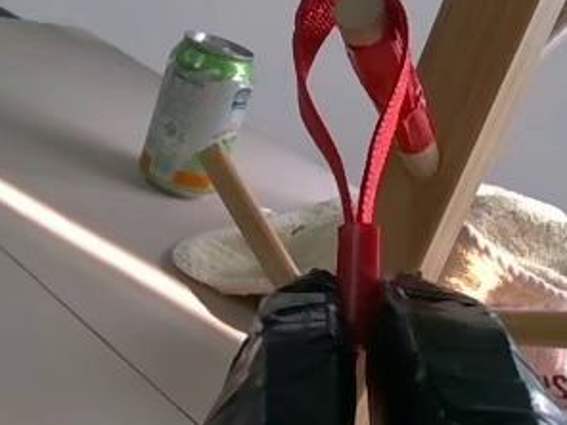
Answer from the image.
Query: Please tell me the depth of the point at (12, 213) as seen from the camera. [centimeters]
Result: 45 centimeters
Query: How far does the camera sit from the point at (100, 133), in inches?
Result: 25 inches
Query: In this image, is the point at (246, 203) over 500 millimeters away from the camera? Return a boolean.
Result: False
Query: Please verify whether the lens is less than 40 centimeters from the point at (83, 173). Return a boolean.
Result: False
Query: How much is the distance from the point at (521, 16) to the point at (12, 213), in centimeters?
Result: 36 centimeters
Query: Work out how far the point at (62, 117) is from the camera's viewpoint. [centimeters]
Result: 64 centimeters
